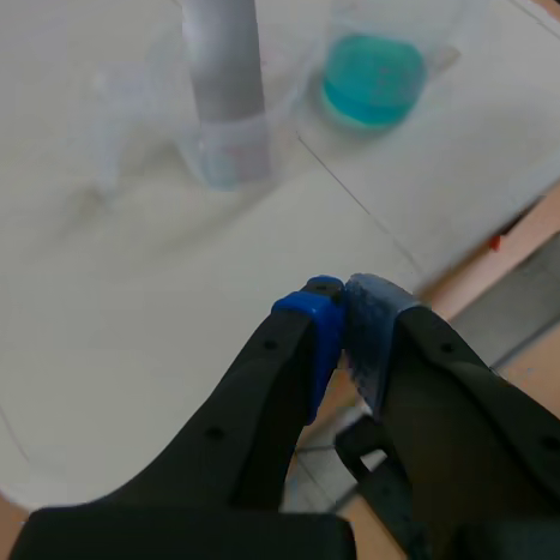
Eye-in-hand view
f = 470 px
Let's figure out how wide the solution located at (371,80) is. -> about 0.071 meters
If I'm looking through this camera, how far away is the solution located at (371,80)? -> about 0.326 meters
